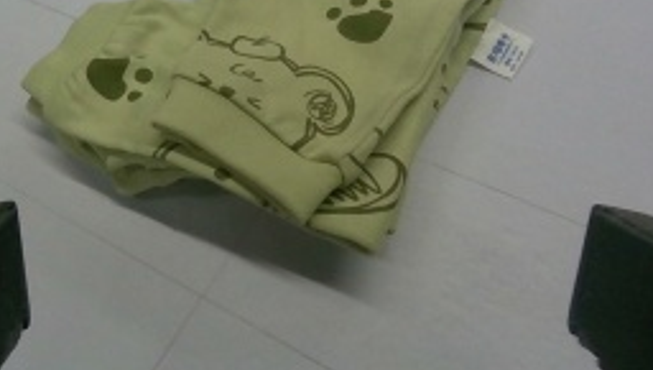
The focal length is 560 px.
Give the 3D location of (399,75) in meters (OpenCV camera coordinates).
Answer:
(0.027, -0.042, 0.218)

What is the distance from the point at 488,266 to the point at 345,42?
10.5cm

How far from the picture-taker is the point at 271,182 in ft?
0.59

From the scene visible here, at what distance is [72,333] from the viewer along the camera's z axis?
0.605ft

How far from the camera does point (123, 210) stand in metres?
0.21

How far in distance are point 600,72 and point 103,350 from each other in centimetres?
23.5

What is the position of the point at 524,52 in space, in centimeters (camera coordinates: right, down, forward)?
(8.7, -5.9, 26.3)

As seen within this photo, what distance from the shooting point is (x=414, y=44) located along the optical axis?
22.4cm

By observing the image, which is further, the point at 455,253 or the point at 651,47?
the point at 651,47

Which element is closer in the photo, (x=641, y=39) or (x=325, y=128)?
(x=325, y=128)

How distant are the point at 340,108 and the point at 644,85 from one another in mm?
137

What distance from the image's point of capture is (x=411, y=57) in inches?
8.69

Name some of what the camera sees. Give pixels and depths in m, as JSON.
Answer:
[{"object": "white label", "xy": [503, 49], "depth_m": 0.263}, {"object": "garment", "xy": [304, 44], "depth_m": 0.229}]

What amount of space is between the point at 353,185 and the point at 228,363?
2.89 inches

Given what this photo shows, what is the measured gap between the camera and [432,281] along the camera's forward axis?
204 millimetres

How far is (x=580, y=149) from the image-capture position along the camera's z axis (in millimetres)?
238

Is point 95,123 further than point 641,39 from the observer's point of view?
No

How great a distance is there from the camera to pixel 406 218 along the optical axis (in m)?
0.22
